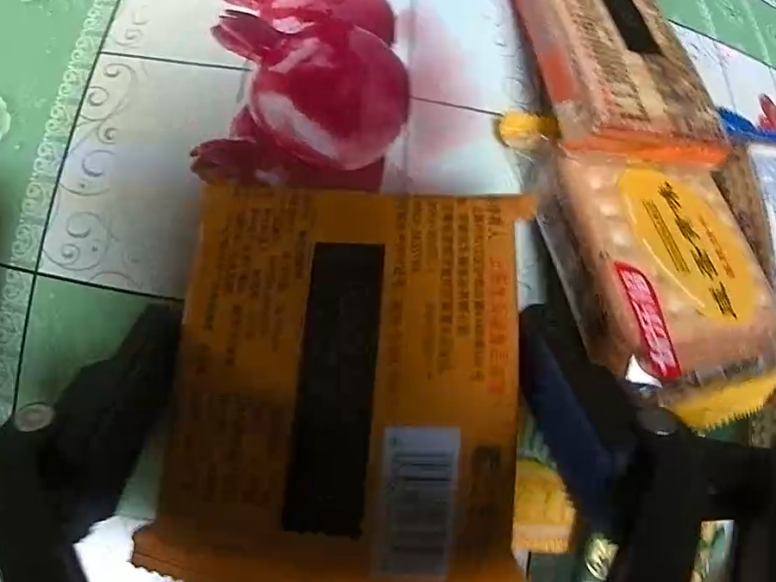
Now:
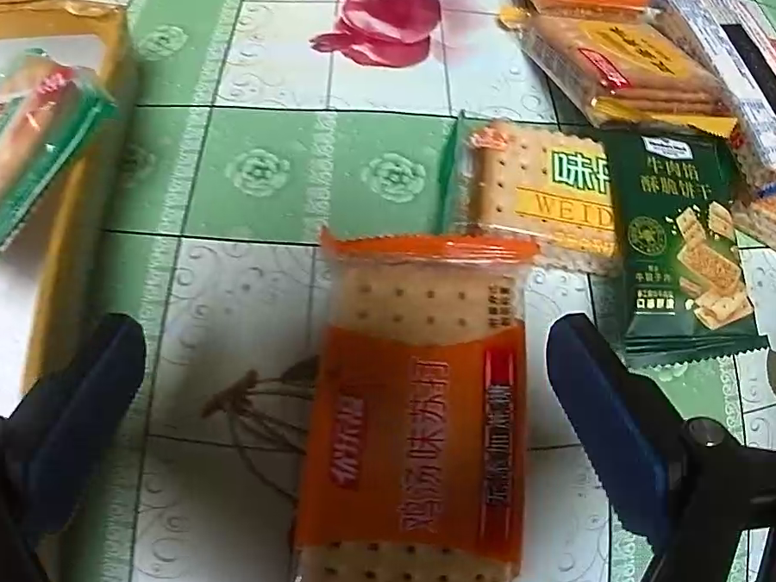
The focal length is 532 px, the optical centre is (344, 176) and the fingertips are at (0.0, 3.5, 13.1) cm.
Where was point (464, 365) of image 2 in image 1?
out of view
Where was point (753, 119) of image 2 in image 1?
out of view
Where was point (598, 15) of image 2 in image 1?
[650, 164]
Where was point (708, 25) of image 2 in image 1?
out of view
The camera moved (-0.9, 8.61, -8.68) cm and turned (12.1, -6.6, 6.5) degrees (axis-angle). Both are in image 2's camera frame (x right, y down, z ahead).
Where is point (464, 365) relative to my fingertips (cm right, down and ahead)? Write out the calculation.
Same point in image 1: out of view, so can't triangulate
Estimated depth ≈ 13.2 cm
Right of the camera ≈ 3.2 cm
Down from the camera ≈ 5.0 cm
From the fingertips = (right, down, depth) − fingertips = (3.2, 5.0, 13.2) − (0.0, 3.5, 13.1) = (3.2, 1.5, 0.1) cm
Between the fingers? maybe
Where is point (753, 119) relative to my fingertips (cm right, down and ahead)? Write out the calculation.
Same point in image 1: out of view, so can't triangulate
Estimated depth ≈ 16.2 cm
Right of the camera ≈ 16.0 cm
Down from the camera ≈ -2.2 cm
From the fingertips = (right, down, depth) − fingertips = (16.0, -2.2, 16.2) − (0.0, 3.5, 13.1) = (16.0, -5.7, 3.1) cm
Between the fingers? no
